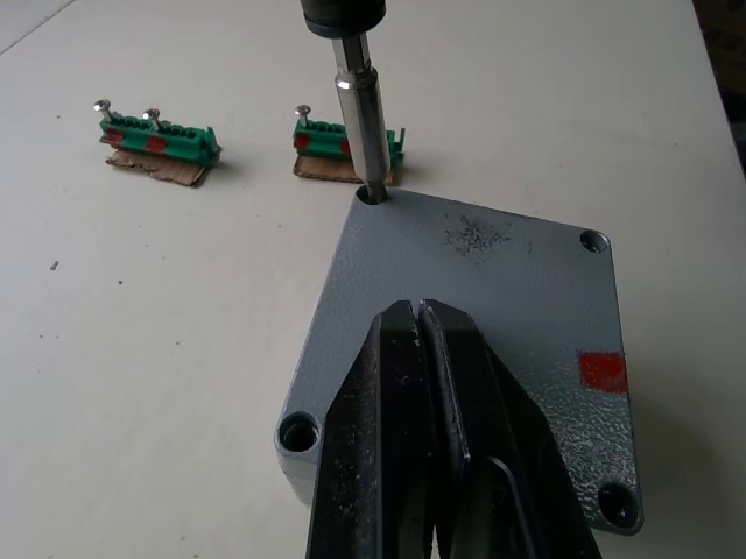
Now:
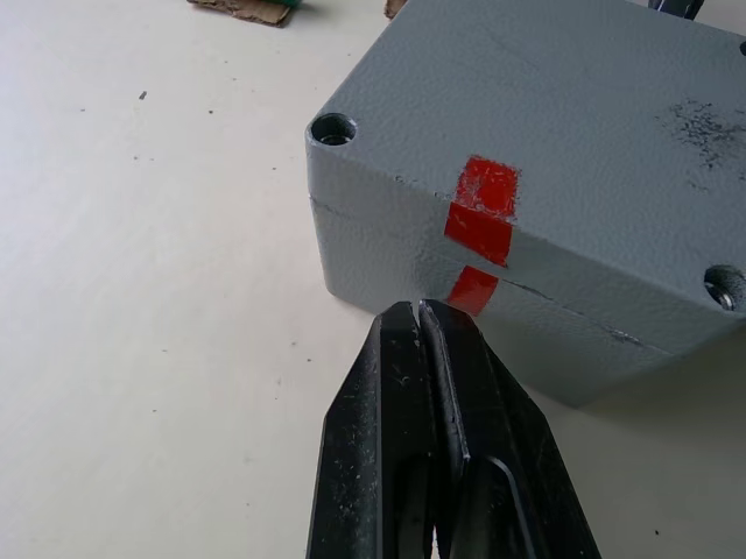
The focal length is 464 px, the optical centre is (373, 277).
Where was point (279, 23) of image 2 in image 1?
[193, 184]
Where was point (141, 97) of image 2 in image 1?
[53, 267]
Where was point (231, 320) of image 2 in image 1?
[129, 512]
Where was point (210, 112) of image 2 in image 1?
[122, 280]
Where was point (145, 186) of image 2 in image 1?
[50, 366]
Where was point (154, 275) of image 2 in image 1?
[53, 466]
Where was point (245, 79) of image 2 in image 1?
[158, 244]
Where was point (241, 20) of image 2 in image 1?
[158, 180]
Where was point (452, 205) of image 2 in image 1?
moved
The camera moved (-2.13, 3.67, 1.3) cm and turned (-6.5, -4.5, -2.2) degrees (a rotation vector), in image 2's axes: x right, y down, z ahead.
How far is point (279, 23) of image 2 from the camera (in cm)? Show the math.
Match in image 1: (193, 184)
Lens distortion: small
Without the rotation = (193, 184) rotated by (6.5, 4.5, 2.2) degrees = (234, 125)
Disparity in y = 125 - 23 = 102 px
Pixels from centre = 125 - 277 = -152 px
Depth = (focal length * move down - pixels from centre * move ahead) / disparity = (464 * 3.67 - (-152) * 1.3) / 102 = (1702.88 - (-197.6)) / 102 = 1900.48 / 102 = 18.6 cm
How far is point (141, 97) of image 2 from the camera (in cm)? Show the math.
Match in image 1: (53, 267)
Lens distortion: small
Without the rotation = (53, 267) rotated by (6.5, 4.5, 2.2) degrees = (103, 205)
Disparity in y = 205 - 97 = 108 px
Pixels from centre = 205 - 277 = -72 px
Depth = (focal length * move down - pixels from centre * move ahead) / disparity = (464 * 3.67 - (-72) * 1.3) / 108 = (1702.88 - (-93.6)) / 108 = 1796.48 / 108 = 16.6 cm
